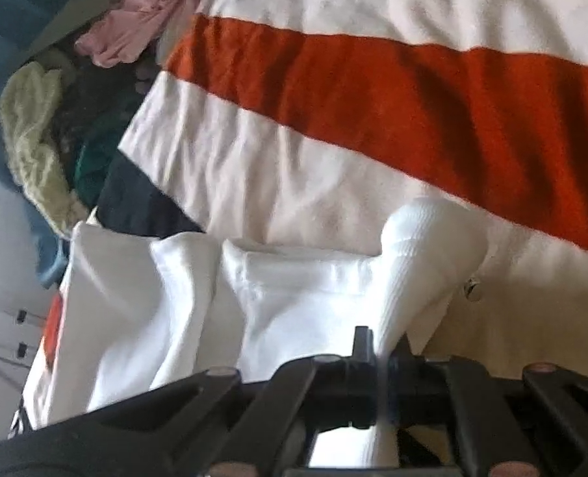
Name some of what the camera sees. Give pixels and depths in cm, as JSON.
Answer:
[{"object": "striped bedspread", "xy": [562, 131], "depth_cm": 18.7}]

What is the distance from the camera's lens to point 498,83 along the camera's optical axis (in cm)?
22.2

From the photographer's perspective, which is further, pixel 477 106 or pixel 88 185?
pixel 88 185

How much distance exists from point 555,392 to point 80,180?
3.975 feet

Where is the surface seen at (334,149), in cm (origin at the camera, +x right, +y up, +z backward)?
(2.6, 5.7, -30.5)

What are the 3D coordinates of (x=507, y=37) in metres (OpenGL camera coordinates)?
(0.112, 0.109, -0.225)

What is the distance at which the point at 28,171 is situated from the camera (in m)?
1.171

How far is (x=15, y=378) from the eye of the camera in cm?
146.7

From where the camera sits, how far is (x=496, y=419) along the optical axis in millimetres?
68

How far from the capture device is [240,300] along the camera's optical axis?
28.6 centimetres

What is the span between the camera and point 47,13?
4.244 feet

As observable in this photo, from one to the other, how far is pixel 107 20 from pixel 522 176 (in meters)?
1.199

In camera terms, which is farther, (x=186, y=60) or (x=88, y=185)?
(x=88, y=185)

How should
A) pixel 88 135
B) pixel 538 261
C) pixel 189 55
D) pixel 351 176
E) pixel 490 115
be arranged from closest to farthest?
pixel 538 261 → pixel 490 115 → pixel 351 176 → pixel 189 55 → pixel 88 135

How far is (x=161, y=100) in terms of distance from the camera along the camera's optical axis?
537 mm

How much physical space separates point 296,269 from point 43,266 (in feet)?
4.532

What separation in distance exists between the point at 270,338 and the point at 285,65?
234mm

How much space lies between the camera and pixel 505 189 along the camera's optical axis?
0.203m
